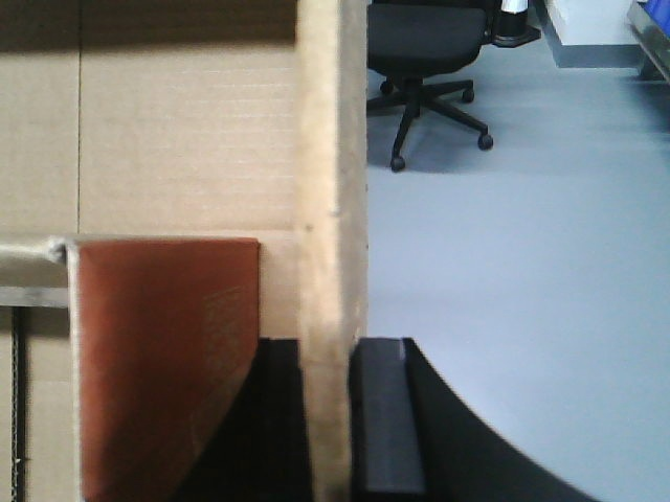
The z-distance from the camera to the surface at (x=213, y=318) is 20.7 cm.
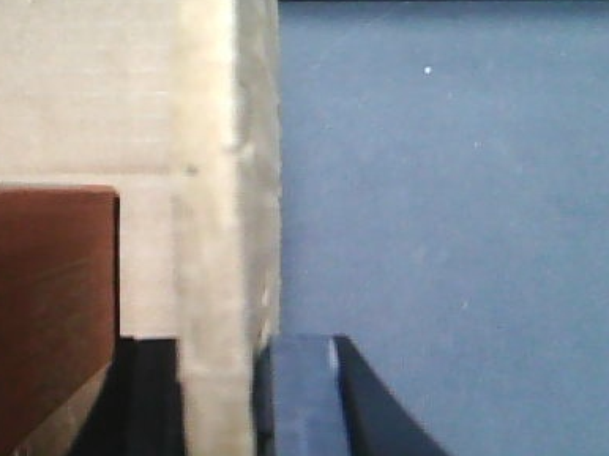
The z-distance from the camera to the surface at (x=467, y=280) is 56.8 cm.
